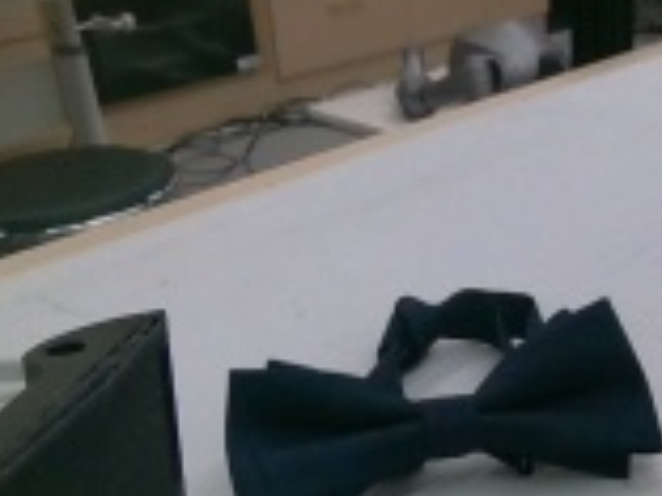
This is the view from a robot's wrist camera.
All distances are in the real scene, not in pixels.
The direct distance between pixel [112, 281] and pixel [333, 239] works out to 0.3 feet.
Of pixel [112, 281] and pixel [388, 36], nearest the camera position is pixel [112, 281].
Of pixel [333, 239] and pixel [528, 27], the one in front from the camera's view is pixel [333, 239].
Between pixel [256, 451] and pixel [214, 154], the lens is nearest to pixel [256, 451].
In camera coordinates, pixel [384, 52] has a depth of 10.6 feet.
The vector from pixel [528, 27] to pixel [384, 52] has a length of 2.3 feet.
